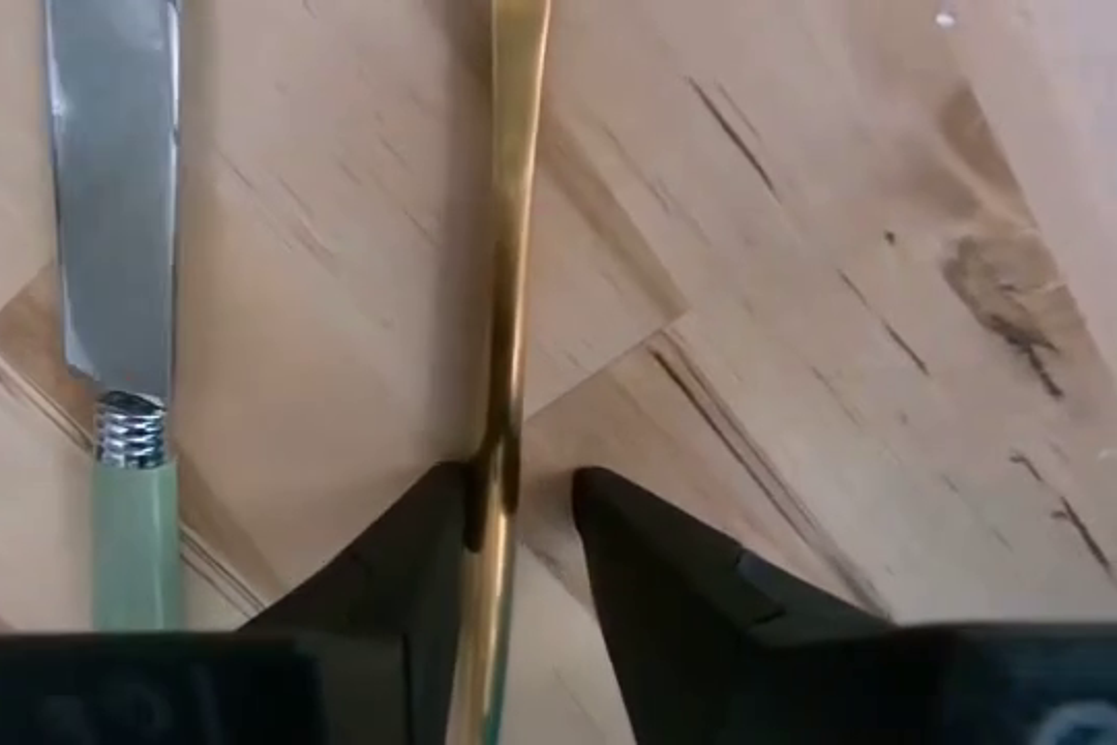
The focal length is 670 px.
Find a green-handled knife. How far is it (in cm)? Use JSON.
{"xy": [114, 65], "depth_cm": 7.6}
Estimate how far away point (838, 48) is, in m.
0.075
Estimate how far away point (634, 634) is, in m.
0.082
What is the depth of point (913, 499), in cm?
9.9
